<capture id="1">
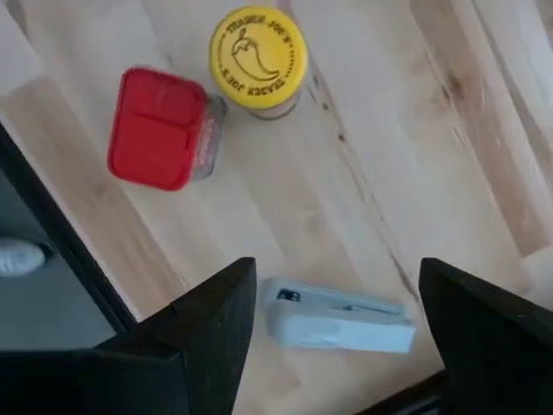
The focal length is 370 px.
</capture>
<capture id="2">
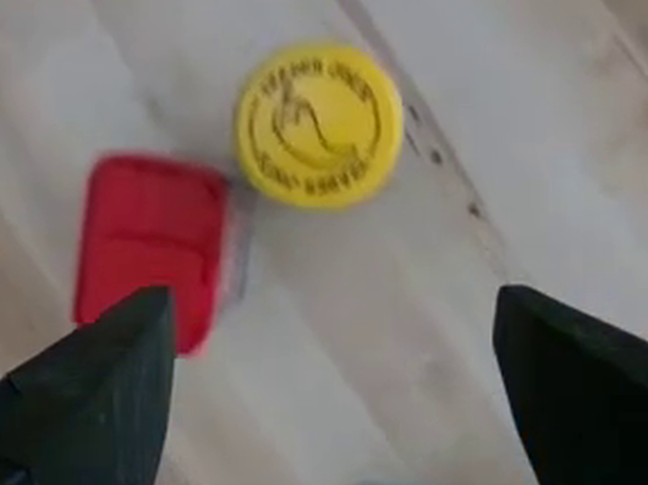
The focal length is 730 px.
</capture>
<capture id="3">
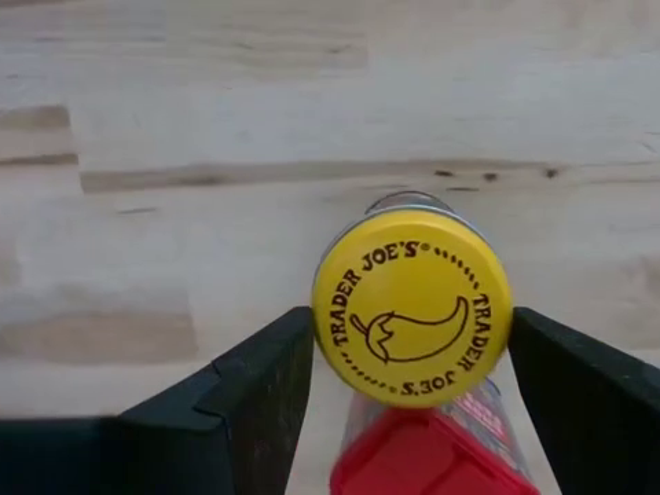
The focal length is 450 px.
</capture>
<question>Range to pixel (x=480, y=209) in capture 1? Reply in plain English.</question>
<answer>Around 30.0 centimeters.</answer>
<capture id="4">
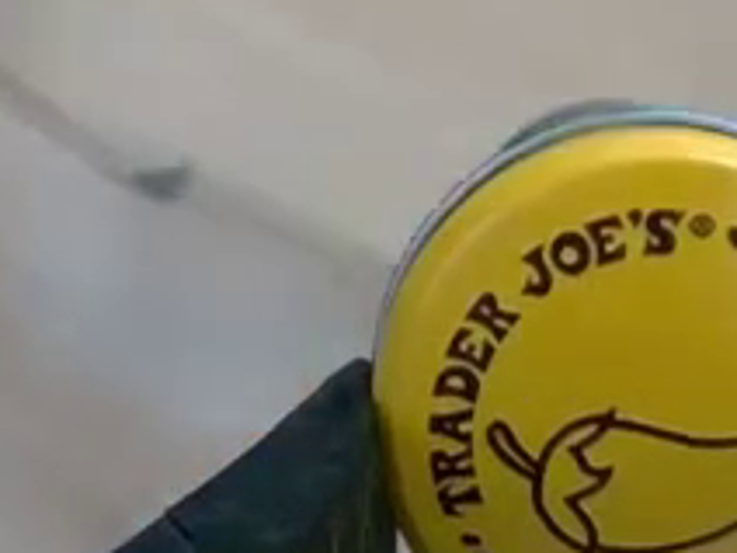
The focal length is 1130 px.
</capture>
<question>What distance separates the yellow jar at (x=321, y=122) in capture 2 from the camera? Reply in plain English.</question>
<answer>Roughly 20.4 centimeters.</answer>
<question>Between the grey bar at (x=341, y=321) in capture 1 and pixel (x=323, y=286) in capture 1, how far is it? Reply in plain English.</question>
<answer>About 4.4 centimeters, straight-line.</answer>
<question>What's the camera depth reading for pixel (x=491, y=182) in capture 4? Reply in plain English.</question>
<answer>Depth: 9.1 centimeters.</answer>
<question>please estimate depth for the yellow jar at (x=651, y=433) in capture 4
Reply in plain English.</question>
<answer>Close to 9.0 centimeters.</answer>
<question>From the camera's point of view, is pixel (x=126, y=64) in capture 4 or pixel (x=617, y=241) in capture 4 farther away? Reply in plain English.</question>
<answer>pixel (x=126, y=64) in capture 4</answer>
